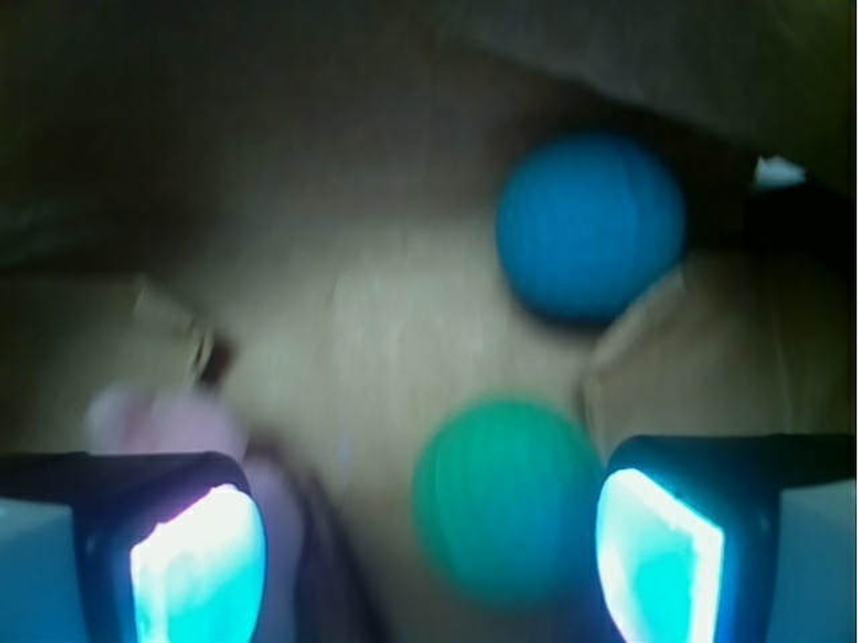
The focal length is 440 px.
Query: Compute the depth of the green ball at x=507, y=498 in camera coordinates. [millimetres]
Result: 76 millimetres
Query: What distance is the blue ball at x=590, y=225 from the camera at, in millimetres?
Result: 91 millimetres
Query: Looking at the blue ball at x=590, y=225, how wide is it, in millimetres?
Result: 42 millimetres
